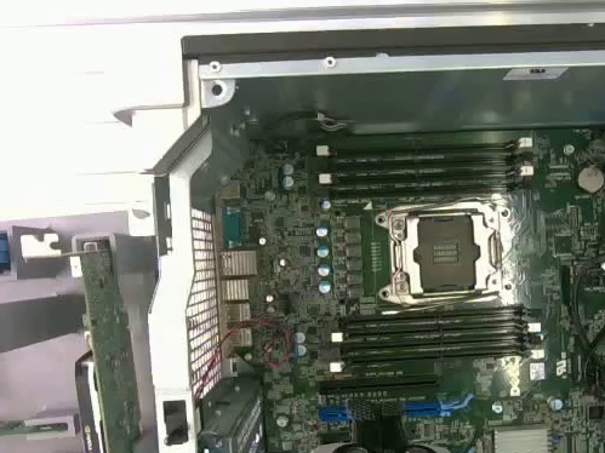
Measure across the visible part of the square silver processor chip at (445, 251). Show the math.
Real size: about 8.2 cm
Edges: (392, 256), (501, 247)
Size in pixels = sqrt((501 - 392)^2 + (256 - 247)^2) = 109 px
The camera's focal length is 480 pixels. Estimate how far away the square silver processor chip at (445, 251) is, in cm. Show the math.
Distance from the camera = focal length * real size / size in pixels = 480 * 8.2 / 109 = 36.1 cm
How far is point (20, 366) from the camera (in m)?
0.365
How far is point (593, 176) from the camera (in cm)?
35.8
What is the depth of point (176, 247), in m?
0.222
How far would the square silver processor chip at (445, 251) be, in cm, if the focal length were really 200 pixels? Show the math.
Distance from the camera = focal length * real size / size in pixels = 200 * 8.2 / 109 = 15.0 cm
